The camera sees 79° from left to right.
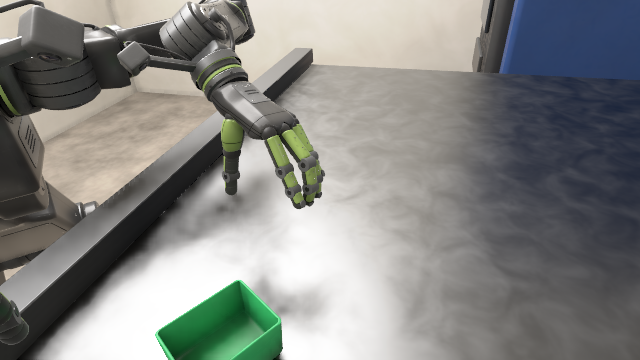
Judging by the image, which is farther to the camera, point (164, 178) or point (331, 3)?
point (331, 3)

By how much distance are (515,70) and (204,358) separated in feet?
4.349

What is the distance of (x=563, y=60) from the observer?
125.7cm

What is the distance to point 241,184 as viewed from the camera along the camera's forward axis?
680 mm

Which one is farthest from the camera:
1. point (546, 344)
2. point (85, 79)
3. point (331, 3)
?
point (331, 3)

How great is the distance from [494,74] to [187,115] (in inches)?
103.37

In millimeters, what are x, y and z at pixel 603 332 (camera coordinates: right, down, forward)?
(303, 163, 413)

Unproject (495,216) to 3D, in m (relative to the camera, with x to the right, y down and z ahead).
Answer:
(0.263, 0.055, 0.580)

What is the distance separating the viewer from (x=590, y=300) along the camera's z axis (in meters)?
0.448

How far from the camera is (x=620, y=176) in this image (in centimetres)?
65.4

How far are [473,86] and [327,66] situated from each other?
445mm

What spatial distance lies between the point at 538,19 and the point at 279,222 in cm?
113.1

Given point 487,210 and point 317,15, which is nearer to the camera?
point 487,210

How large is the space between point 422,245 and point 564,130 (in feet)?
1.608

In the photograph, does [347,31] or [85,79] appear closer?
[85,79]

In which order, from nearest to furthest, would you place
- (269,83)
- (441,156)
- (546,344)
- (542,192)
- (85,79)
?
(546,344), (85,79), (542,192), (441,156), (269,83)

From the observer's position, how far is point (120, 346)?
1.387 feet

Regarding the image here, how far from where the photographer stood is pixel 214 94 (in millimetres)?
467

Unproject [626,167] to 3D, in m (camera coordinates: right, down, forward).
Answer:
(0.536, -0.022, 0.676)

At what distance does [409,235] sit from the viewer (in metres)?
0.553

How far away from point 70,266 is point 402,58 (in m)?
2.734

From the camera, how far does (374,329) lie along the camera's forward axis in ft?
1.403

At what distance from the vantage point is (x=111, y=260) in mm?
526
